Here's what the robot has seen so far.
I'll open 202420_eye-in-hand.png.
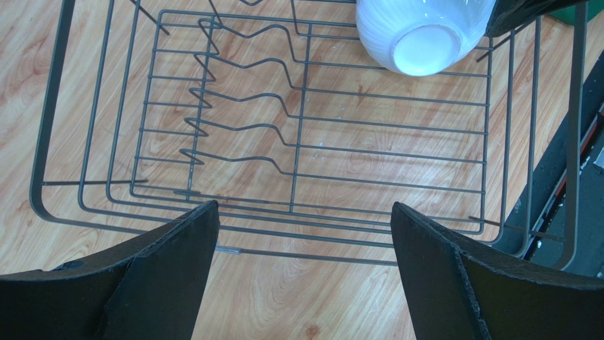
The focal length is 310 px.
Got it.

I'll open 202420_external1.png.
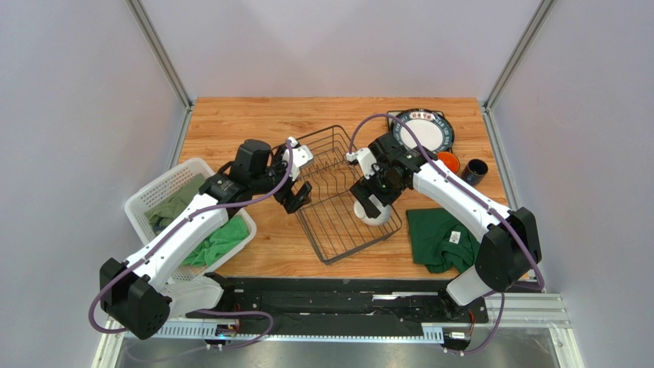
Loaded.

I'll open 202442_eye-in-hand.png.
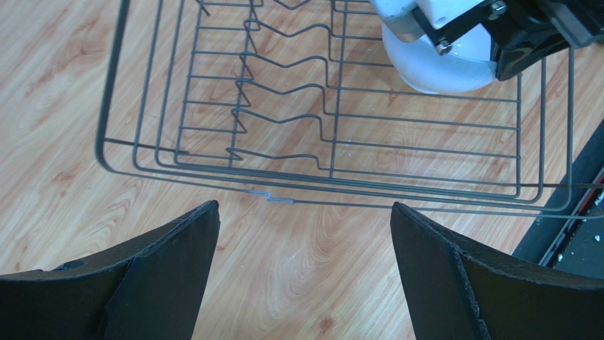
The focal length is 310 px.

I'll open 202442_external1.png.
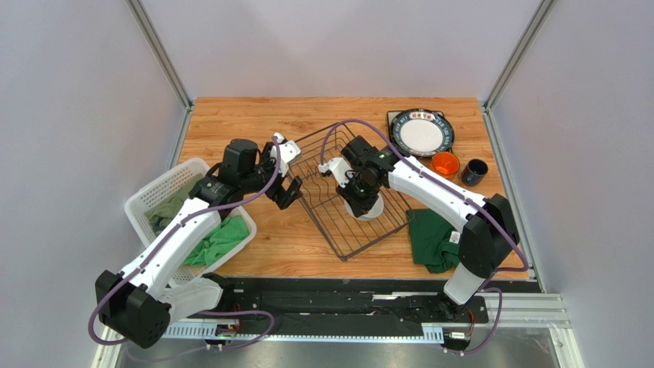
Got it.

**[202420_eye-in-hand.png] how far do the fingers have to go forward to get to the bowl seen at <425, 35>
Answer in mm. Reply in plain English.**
156 mm ahead.

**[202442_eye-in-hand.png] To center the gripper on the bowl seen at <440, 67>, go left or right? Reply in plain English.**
Right, no doubt.

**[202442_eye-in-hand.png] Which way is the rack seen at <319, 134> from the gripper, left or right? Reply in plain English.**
Right, no doubt.

